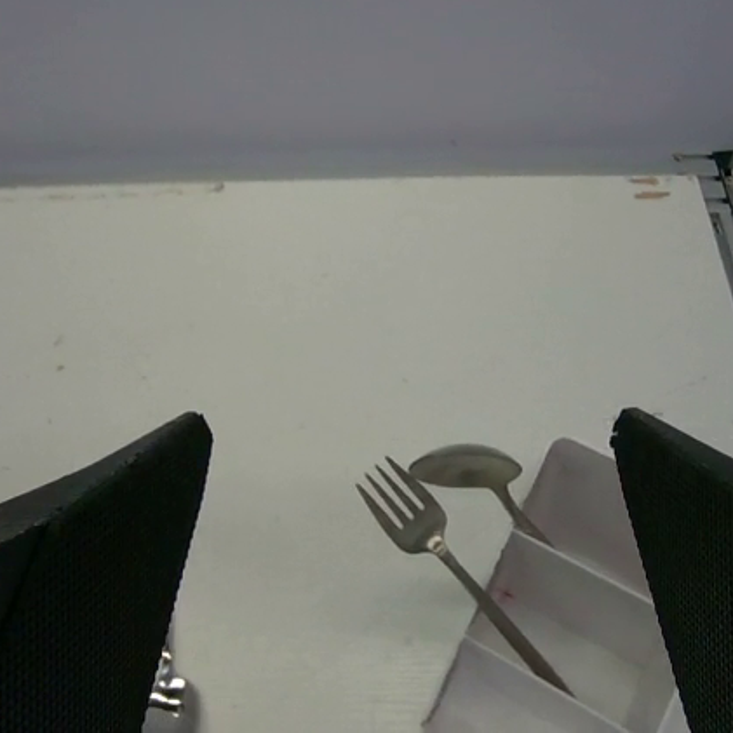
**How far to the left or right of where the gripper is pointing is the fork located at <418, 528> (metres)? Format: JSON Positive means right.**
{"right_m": 0.001}

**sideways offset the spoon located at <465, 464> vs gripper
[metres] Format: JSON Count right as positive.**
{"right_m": 0.021}

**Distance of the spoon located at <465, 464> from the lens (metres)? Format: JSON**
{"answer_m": 0.300}

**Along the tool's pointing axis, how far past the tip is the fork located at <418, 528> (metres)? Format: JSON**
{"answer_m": 0.047}

